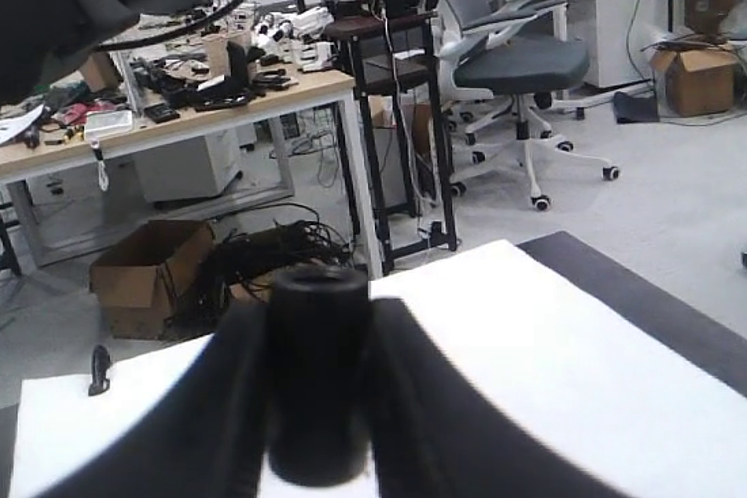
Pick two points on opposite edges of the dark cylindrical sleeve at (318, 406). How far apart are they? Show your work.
Real size ≈ 3.4 cm
Endpoints: (318, 265), (318, 487)
Apparent size = 487 − 265 = 222 px
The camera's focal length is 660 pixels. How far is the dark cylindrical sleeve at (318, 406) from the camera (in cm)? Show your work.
Distance from the camera = focal length × real size / apparent size = 660 × 3.4 / 222 = 10.1 cm
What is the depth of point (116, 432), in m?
0.644
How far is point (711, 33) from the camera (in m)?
3.343
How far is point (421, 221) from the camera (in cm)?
254.2
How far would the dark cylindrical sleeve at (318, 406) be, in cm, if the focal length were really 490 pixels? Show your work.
Distance from the camera = focal length × real size / apparent size = 490 × 3.4 / 222 = 7.5 cm
